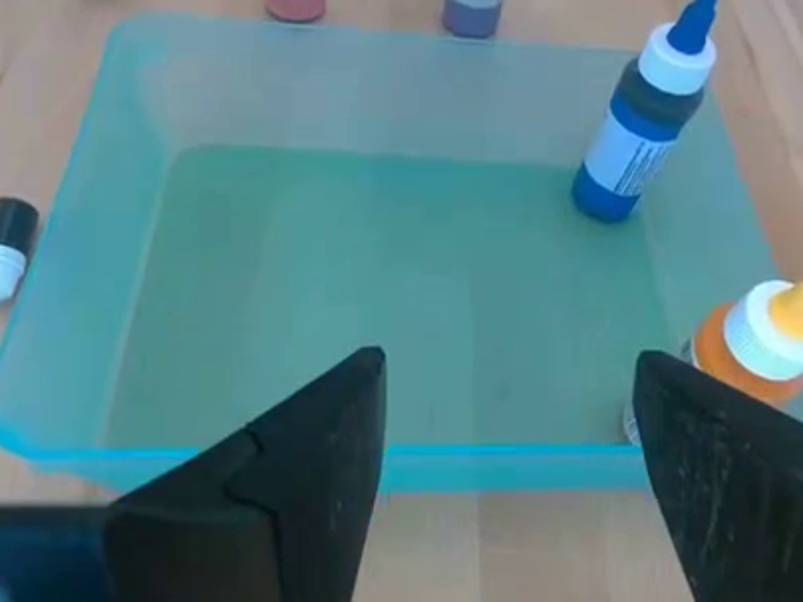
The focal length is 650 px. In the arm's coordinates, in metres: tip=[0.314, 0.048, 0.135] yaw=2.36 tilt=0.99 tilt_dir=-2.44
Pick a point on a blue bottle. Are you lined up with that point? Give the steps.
Blue bottle: at (658, 94)
Where the gripper would land, going straight down: (432, 577)
Offset right in the image ≈ 0.081 m
Offset up in the image ≈ 0.167 m
Image right, in the arm's axes = (cos(yaw), sin(yaw)) = (cos(2.36), sin(2.36)) = (-0.710, 0.704)
Image up, in the arm's axes = (-sin(yaw), cos(yaw)) = (-0.704, -0.710)
Move = offset right · image right + offset up · image up = 0.081 · (-0.710, 0.704) + 0.167 · (-0.704, -0.710) = (-0.175, -0.062) m
Goal = tip + move = (0.314, 0.048) + (-0.175, -0.062) = (0.139, -0.014) m
Distance to move = √((-0.175)² + (-0.062)²) = 0.186 m
Lined up (within 0.02 m)? 0.186 ≥ 0.02, so no
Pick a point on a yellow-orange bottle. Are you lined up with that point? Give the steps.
Yellow-orange bottle: at (760, 342)
Where the gripper would land, going straight down: (432, 577)
Offset right in the image ≈ 0.089 m
Offset up in the image ≈ 0.048 m
Image right, in the arm's axes = (cos(yaw), sin(yaw)) = (cos(2.36), sin(2.36)) = (-0.710, 0.704)
Image up, in the arm's axes = (-sin(yaw), cos(yaw)) = (-0.704, -0.710)
Move = offset right · image right + offset up · image up = 0.089 · (-0.710, 0.704) + 0.048 · (-0.704, -0.710) = (-0.097, 0.029) m
Goal = tip + move = (0.314, 0.048) + (-0.097, 0.029) = (0.217, 0.077) m
Distance to move = √((-0.097)² + 0.029²) = 0.101 m
Lined up (within 0.02 m)? 0.101 ≥ 0.02, so no
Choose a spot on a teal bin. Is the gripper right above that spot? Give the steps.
Teal bin: at (315, 207)
Where the gripper would land, going straight down: (432, 577)
Offset right in the image ≈ -0.059 m
Offset up in the image ≈ 0.159 m
Image right, in the arm's axes = (cos(yaw), sin(yaw)) = (cos(2.36), sin(2.36)) = (-0.710, 0.704)
Image up, in the arm's axes = (-sin(yaw), cos(yaw)) = (-0.704, -0.710)
Move = offset right · image right + offset up · image up = -0.059 · (-0.710, 0.704) + 0.159 · (-0.704, -0.710) = (-0.070, -0.154) m
Goal = tip + move = (0.314, 0.048) + (-0.070, -0.154) = (0.244, -0.106) m
Distance to move = √((-0.070)² + (-0.154)²) = 0.169 m
Lined up (within 0.02 m)? 0.169 ≥ 0.02, so no
